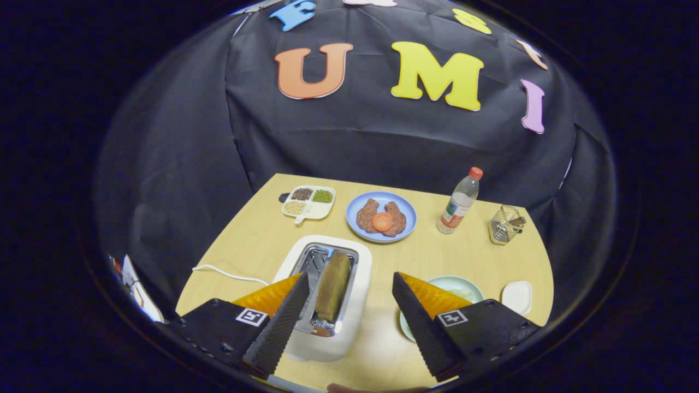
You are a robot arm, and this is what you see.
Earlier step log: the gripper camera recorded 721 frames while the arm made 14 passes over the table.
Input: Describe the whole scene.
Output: A wide-angle view shows a light wooden table set with dishes of food, a bottle and a white appliance, with two gripper jaws reaching in from the bottom. Behind the table hangs a dark cloth decorated with large colourful letters.
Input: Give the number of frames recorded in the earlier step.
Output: 721 frames
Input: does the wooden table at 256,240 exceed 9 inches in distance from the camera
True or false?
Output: true
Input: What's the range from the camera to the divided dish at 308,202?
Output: It's 20.7 inches away.
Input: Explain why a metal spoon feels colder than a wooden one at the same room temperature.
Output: Metal conducts heat away from your hand faster than wood does.
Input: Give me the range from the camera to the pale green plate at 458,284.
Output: It's 11.8 inches away.
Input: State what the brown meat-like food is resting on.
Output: A blue plate
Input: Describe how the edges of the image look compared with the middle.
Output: Dark and curved, from a fisheye lens
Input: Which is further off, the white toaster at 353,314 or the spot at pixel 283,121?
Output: The spot at pixel 283,121 is the more distant one.
